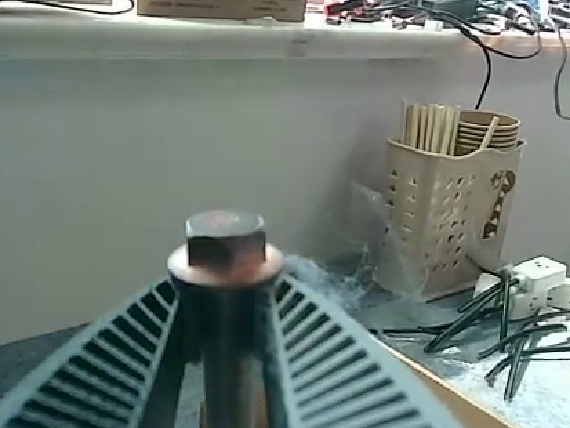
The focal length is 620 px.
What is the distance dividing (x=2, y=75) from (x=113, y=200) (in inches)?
5.61

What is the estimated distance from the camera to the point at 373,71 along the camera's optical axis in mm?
683

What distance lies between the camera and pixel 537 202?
3.100ft

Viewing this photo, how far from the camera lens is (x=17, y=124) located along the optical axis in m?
0.46

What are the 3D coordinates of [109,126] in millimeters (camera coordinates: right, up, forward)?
(-148, 74, 512)

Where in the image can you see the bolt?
(224, 253)

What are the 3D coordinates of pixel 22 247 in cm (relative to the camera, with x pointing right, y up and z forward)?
(-21.5, -2.8, 49.9)

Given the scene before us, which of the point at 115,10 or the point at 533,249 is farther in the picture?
the point at 533,249

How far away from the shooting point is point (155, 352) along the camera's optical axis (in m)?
0.11

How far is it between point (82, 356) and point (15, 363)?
1.453 ft

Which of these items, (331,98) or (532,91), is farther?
(532,91)

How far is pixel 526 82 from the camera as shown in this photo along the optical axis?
839 millimetres

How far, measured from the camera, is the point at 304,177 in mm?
669

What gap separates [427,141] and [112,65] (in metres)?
0.34

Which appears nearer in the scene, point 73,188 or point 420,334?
point 73,188

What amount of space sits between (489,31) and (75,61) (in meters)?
0.51

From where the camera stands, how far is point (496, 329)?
24.62 inches

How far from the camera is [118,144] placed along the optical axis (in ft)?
1.71

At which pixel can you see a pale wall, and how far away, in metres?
(0,196), 0.474 metres
